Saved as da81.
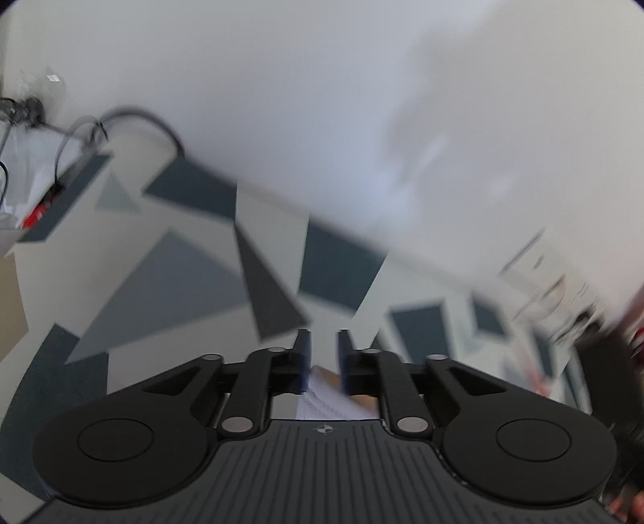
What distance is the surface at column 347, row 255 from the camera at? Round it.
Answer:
Depth: 35 centimeters.
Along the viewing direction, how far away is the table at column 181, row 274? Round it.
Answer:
24 centimeters or so.
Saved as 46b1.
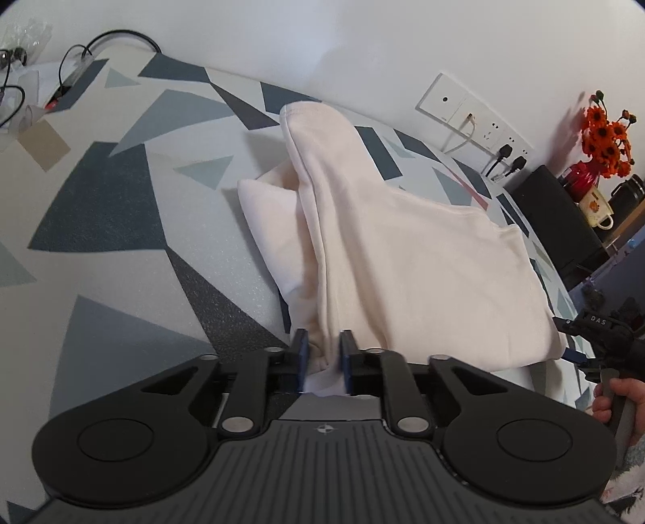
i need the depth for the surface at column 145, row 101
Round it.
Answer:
The surface at column 145, row 101 sits about 26 centimeters away.
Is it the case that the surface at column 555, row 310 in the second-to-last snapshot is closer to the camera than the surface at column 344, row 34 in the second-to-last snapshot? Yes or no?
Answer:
no
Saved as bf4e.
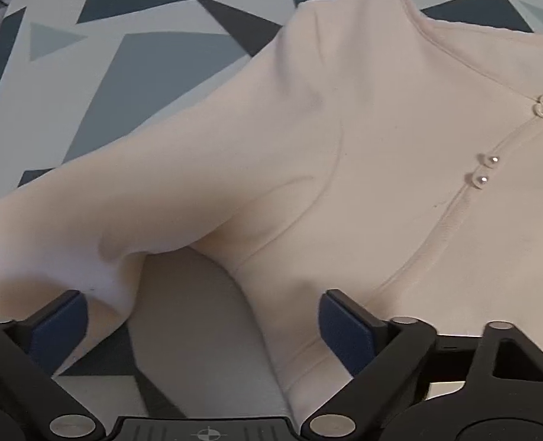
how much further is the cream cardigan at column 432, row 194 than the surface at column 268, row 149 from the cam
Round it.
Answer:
My estimate is 3 centimeters.
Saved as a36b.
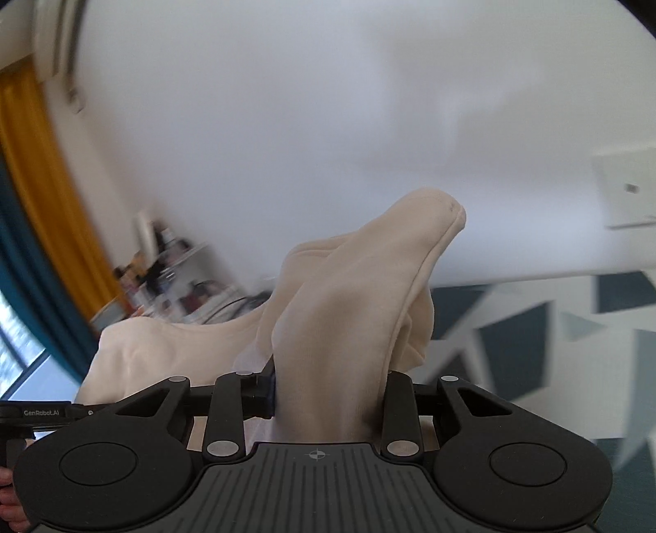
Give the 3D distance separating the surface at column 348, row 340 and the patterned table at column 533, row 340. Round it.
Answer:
Roughly 31 centimeters in a straight line.
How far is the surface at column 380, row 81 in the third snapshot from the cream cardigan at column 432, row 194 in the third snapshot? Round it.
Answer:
Best guess: 7 centimeters.
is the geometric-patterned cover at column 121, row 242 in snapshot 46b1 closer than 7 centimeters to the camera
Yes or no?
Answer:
no
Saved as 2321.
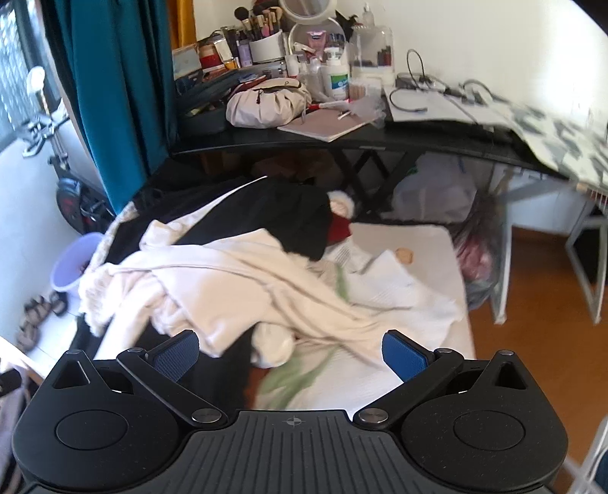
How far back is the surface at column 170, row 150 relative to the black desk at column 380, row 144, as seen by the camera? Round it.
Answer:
Estimated 15 centimeters.
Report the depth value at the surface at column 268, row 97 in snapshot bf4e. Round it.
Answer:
19 centimeters or so.
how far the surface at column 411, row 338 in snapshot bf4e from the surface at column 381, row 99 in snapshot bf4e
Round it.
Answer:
I'd say 17 centimeters.
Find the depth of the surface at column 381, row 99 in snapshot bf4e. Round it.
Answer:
I'd say 23 centimeters.
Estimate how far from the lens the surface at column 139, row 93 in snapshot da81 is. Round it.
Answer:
26 centimeters, roughly.
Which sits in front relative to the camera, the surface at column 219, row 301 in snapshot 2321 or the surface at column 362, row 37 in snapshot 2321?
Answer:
Should be the surface at column 219, row 301 in snapshot 2321.
